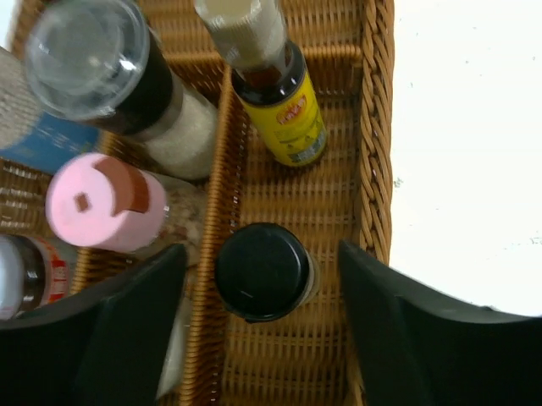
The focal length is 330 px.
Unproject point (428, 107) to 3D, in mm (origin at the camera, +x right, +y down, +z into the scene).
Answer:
(118, -74, 251)

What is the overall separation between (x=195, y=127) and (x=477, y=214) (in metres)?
0.20

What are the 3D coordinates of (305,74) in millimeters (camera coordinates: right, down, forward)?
(16, -62, 157)

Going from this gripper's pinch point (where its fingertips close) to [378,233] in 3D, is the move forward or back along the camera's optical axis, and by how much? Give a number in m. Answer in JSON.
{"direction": "forward", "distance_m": 0.032}

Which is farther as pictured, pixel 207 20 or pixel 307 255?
pixel 307 255

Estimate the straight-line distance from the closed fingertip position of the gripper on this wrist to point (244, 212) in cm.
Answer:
10.7

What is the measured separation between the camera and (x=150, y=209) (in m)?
0.17

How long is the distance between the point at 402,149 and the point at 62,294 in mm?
255

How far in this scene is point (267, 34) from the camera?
12.1 centimetres

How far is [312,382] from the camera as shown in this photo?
220 millimetres

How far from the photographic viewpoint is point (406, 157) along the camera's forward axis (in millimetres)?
247

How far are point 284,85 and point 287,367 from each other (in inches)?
7.16

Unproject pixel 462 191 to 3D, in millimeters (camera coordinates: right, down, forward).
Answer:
(135, -10, 235)

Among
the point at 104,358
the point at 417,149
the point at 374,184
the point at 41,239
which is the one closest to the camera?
the point at 104,358

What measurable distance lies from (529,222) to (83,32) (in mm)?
284

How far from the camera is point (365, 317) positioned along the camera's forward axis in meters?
0.11

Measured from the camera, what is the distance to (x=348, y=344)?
0.702ft

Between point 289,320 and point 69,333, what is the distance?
7.20 inches

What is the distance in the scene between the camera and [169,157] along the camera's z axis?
216 millimetres

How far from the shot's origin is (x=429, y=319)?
6.4 cm

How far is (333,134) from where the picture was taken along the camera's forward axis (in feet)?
0.83

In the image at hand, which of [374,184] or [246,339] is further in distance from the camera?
[246,339]

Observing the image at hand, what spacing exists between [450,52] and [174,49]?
0.23 m

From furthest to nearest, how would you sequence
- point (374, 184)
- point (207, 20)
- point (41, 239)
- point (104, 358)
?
point (41, 239) → point (374, 184) → point (207, 20) → point (104, 358)

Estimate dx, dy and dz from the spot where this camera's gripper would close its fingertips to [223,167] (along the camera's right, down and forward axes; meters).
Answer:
(-0.027, -0.044, 0.065)

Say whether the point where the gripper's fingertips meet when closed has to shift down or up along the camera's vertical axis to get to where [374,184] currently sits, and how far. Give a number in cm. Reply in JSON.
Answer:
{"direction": "up", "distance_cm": 3.1}

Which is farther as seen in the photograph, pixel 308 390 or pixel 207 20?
pixel 308 390
